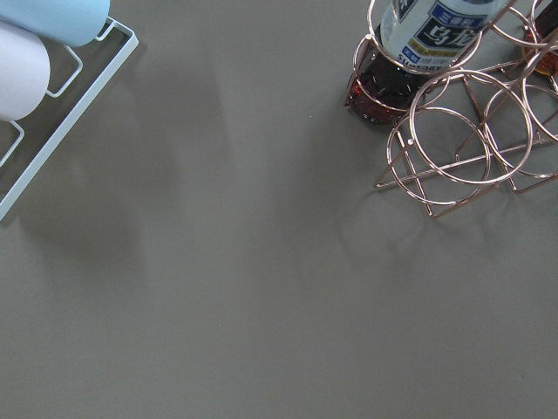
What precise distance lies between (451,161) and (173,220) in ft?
0.909

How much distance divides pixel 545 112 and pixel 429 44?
22.9cm

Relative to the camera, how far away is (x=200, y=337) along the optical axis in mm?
361

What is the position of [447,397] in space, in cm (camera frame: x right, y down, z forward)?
(14.7, 16.2, 35.3)

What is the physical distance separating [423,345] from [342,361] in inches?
2.93

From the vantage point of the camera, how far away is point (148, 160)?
39.8 cm

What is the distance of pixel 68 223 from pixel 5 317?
9.8 centimetres

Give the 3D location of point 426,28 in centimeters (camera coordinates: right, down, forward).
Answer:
(9.4, -11.7, 25.9)

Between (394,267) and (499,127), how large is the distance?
184 millimetres

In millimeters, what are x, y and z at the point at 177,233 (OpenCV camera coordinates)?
(-96, 20, 382)

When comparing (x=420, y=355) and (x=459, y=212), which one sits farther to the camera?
(x=459, y=212)

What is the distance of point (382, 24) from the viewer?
30.5 centimetres

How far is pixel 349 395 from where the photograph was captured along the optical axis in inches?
13.87

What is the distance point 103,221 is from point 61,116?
0.119m

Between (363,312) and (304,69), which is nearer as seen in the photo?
(363,312)

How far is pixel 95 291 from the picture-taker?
0.369 m

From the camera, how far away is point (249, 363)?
0.357 metres

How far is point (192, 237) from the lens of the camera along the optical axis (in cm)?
38.1

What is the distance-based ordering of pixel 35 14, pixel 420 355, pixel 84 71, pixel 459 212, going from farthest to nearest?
pixel 84 71 → pixel 459 212 → pixel 420 355 → pixel 35 14

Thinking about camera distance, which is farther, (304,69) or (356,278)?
(304,69)

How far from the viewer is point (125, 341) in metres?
0.359

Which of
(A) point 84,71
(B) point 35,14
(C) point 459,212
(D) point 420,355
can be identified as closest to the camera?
(B) point 35,14

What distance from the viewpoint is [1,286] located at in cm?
36.9
